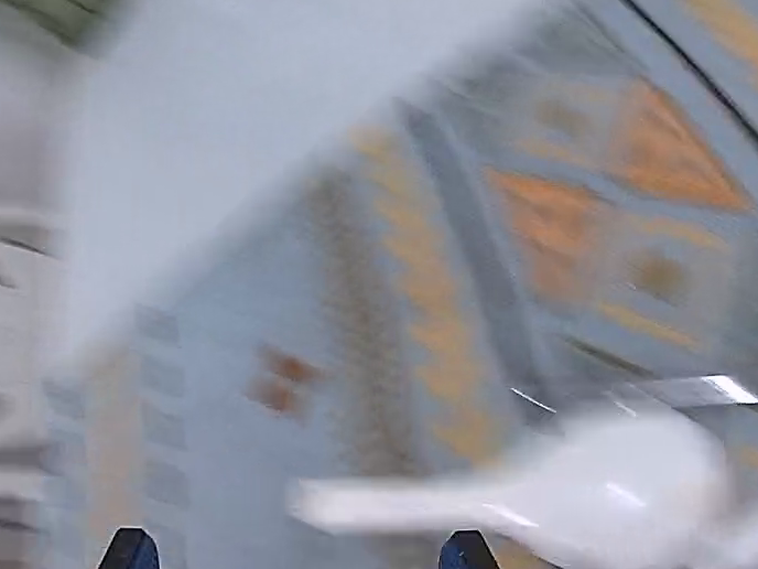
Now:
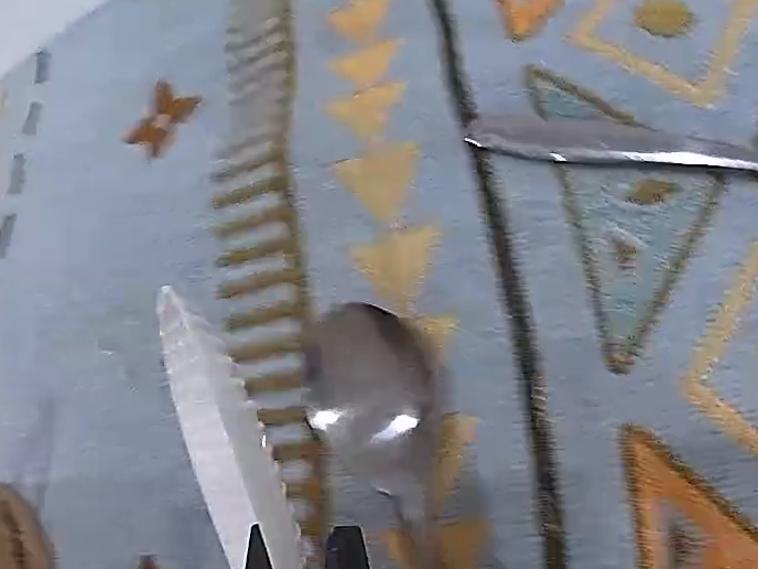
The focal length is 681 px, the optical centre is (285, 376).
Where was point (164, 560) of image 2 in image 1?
out of view
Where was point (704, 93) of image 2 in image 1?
[698, 342]
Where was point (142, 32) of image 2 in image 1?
[244, 296]
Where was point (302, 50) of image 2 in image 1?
[394, 323]
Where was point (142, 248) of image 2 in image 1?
[297, 498]
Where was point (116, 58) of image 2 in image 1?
[226, 321]
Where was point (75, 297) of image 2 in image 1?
[247, 538]
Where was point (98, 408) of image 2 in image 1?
out of view
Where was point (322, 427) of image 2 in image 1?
out of view
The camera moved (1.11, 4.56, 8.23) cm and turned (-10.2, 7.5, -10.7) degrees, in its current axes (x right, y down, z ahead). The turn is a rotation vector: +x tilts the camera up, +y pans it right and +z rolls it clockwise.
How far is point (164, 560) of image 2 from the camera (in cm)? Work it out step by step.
Match in image 1: out of view, so can't triangulate
Depth by eye ≈ 20.9 cm
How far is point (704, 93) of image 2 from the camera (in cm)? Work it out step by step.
Match in image 1: (698, 342)
Lens distortion: too large to triangulate
Depth by eye ≈ 14.1 cm
